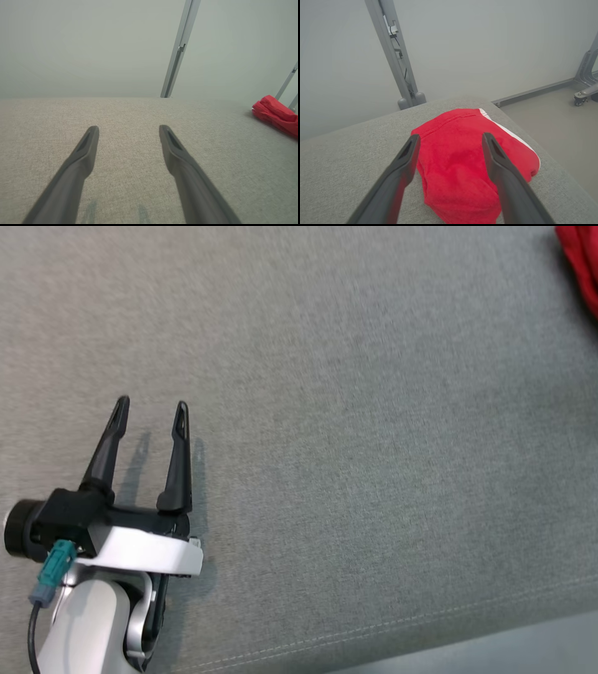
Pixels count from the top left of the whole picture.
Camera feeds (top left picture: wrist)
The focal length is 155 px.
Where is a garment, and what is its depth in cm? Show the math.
Pixel: (286, 121)
Edge pixels: (283, 131), (293, 111)
Apparent size = √((293 − 283)² + (131 − 111)²) = 22 px
Physical size ≈ 5.2 cm
Distance from the camera = focal length × physical size ÷ apparent size = 155 × 5.2 ÷ 22 = 36.6 cm
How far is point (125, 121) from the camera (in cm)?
27.4
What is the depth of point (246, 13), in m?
0.71
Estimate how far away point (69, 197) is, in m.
0.06
